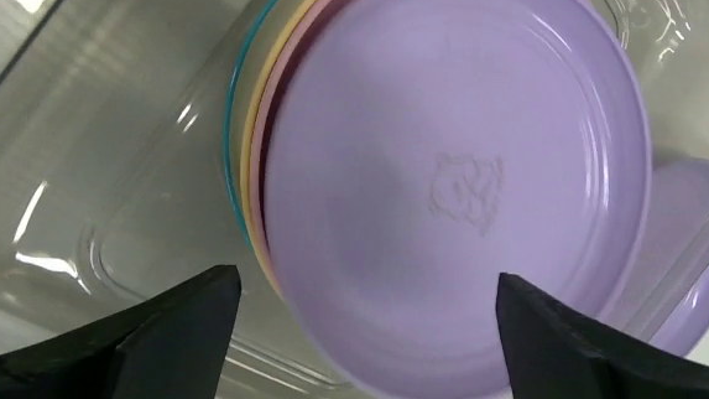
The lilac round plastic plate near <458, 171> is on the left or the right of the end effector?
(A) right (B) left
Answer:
A
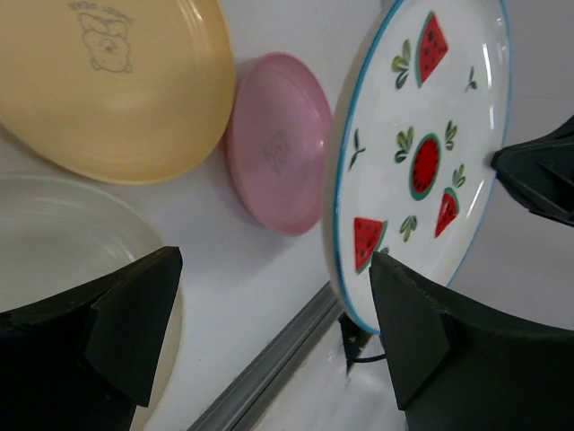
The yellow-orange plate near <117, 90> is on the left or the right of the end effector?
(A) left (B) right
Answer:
A
